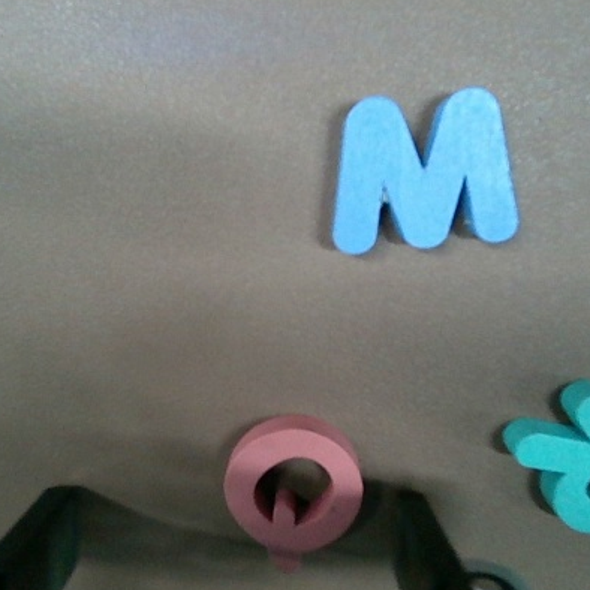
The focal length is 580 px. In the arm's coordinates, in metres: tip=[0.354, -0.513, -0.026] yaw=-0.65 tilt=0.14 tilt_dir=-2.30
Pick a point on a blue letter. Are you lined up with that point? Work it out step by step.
Blue letter: pixel (466, 154)
Going straight down, the gripper lands at: (236, 523)
Offset right in the image ≈ 0.051 m
Offset up in the image ≈ 0.099 m
Image right, in the arm's axes = (cos(yaw), sin(yaw)) = (cos(-0.65), sin(-0.65)) = (0.796, -0.605)
Image up, in the arm's axes = (-sin(yaw), cos(yaw)) = (0.605, 0.796)
Move = offset right · image right + offset up · image up = 0.051 · (0.796, -0.605) + 0.099 · (0.605, 0.796) = (0.100, 0.048) m
Goal = tip + move = (0.354, -0.513) + (0.100, 0.048) = (0.454, -0.465) m
Distance to move = √(0.100² + 0.048²) = 0.111 m
Lined up (within 0.02 m)? 0.111 ≥ 0.02, so no
